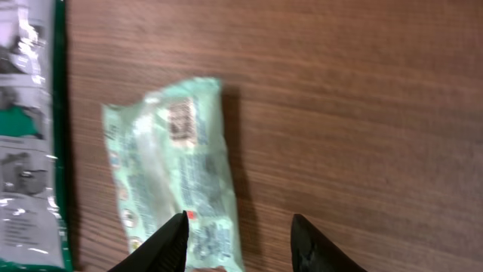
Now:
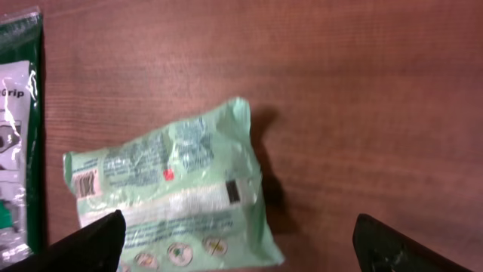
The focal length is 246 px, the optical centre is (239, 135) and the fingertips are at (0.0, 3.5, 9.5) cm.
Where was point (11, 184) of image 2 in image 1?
[33, 89]
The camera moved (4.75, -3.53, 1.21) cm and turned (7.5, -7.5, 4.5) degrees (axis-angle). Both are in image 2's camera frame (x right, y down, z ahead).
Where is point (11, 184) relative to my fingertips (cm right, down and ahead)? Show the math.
In image 1: (33, 89)
Lens distortion: small
With the camera's turn undone = (33, 89) rotated by (-7.5, 7.5, -4.5) degrees = (83, 138)
Disparity in x = 83 − 11 = 72 px
Pixels from centre = 83 − 239 = -156 px
Depth = (focal length × move right − pixels from centre × move ahead) ÷ disparity = (246 × 4.75 − (-156) × 1.21) ÷ 72 = (1168.5 − (-188.76)) ÷ 72 = 1357.26 ÷ 72 = 18.9 cm
Right of the camera ≈ -17.7 cm
Down from the camera ≈ 3.8 cm
From the fingertips = (right, down, depth) − fingertips = (-17.7, 3.8, 18.9) − (0.0, 3.5, 9.5) = (-17.7, 0.3, 9.4) cm
Between the fingers? no
